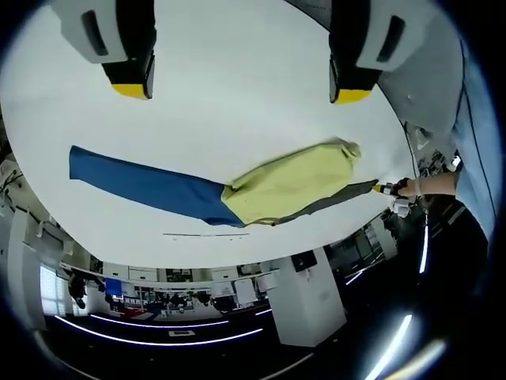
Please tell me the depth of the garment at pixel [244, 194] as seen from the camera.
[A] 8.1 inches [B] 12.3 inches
B
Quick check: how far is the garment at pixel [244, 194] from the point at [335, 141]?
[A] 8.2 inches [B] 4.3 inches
A
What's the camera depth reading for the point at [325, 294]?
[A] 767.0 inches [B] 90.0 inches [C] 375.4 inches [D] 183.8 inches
B
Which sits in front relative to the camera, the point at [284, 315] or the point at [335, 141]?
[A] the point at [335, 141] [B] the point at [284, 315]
A
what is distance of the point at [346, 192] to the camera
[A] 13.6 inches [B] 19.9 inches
B
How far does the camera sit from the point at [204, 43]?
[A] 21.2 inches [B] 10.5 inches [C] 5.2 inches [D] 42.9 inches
C
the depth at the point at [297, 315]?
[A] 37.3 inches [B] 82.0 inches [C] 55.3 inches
B
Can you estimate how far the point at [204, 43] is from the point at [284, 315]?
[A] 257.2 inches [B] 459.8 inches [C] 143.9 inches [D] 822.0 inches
C
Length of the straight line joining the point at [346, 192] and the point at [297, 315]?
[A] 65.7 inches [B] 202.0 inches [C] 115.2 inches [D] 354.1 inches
C
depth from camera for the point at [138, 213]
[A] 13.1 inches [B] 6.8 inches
A
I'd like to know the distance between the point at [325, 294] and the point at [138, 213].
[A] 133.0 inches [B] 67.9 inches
A
